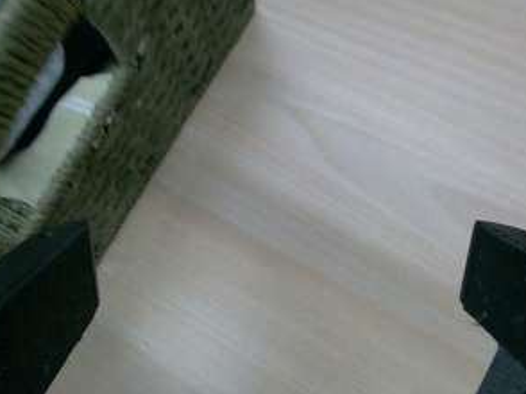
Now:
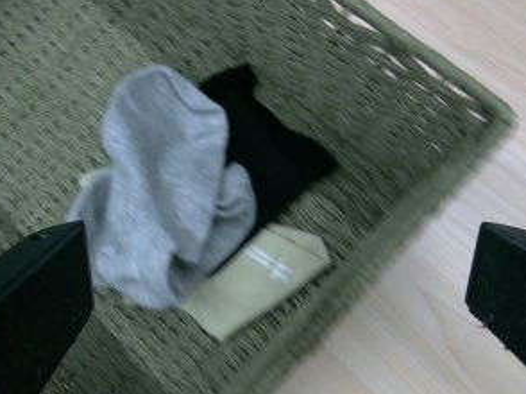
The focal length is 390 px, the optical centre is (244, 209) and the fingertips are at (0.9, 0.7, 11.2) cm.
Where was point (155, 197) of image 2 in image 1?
out of view
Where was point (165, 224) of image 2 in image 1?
out of view
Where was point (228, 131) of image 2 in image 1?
out of view
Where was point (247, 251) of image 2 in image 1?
[63, 103]
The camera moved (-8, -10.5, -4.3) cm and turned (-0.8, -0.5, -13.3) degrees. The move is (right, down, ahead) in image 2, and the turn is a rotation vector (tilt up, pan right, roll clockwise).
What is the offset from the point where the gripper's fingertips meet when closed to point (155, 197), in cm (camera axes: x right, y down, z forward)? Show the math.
Same point in image 1: out of view, so can't triangulate
Depth by eye ≈ 20.2 cm
Right of the camera = (x - centre x) × depth / focal length = (155 - 244) × 20.2 / 390 = -4.6 cm
Down from the camera = (y - centre y) × depth / focal length = (197 - 209) × 20.2 / 390 = -0.6 cm
Offset = (right, down, depth) - fingertips = (-4.6, -0.6, 20.2) - (0.9, 0.7, 11.2) = (-5.5, -1.3, 9.0) cm
Between the fingers? no
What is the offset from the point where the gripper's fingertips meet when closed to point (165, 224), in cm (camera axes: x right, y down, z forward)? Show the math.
Same point in image 1: out of view, so can't triangulate
Depth by eye ≈ 20.0 cm
Right of the camera = (x - centre x) × depth / focal length = (165 - 244) × 20.0 / 390 = -4.1 cm
Down from the camera = (y - centre y) × depth / focal length = (224 - 209) × 20.0 / 390 = 0.8 cm
Offset = (right, down, depth) - fingertips = (-4.1, 0.8, 20.0) - (0.9, 0.7, 11.2) = (-5.0, 0.1, 8.8) cm
Between the fingers? no
